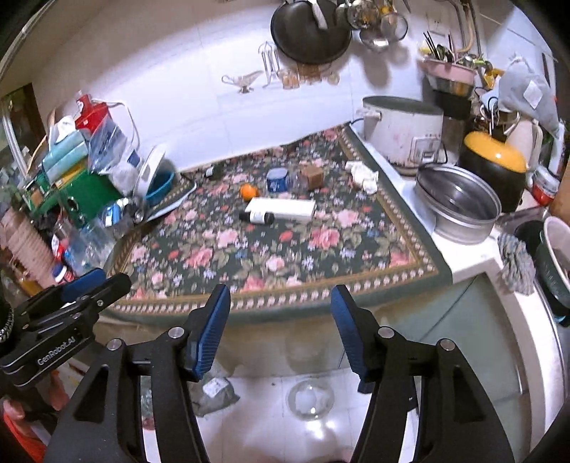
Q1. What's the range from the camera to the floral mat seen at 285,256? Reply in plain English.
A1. In camera coordinates, the floral mat seen at 285,256 has a depth of 39.2 cm.

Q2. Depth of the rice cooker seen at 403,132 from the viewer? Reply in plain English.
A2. The camera's distance to the rice cooker seen at 403,132 comes out to 42.5 cm.

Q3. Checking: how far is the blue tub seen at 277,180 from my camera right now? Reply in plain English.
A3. The depth of the blue tub seen at 277,180 is 52.7 cm.

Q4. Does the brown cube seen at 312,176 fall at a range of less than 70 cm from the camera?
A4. Yes

